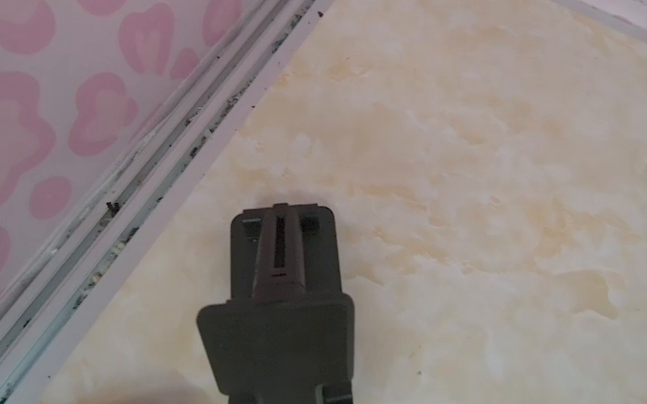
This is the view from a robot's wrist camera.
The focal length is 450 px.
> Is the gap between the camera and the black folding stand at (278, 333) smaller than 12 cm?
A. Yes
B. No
B. No
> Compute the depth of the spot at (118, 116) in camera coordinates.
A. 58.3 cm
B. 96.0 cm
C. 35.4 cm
C. 35.4 cm
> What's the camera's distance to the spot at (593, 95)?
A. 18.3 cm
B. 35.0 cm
B. 35.0 cm
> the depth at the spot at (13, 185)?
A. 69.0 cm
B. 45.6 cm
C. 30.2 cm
C. 30.2 cm
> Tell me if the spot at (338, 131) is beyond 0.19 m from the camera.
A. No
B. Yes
B. Yes
